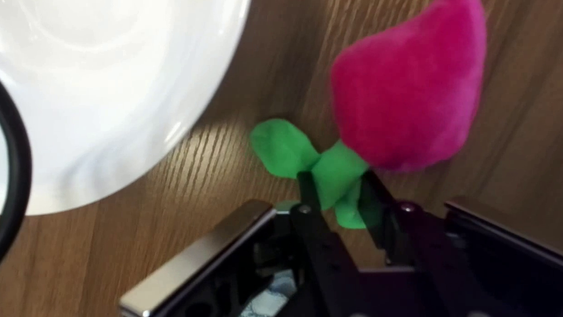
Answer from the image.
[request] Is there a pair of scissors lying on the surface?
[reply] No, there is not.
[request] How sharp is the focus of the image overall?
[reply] Somewhat soft and blurry.
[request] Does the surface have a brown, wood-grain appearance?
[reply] Yes, it does.
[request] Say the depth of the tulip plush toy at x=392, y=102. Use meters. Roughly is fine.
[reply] 0.13
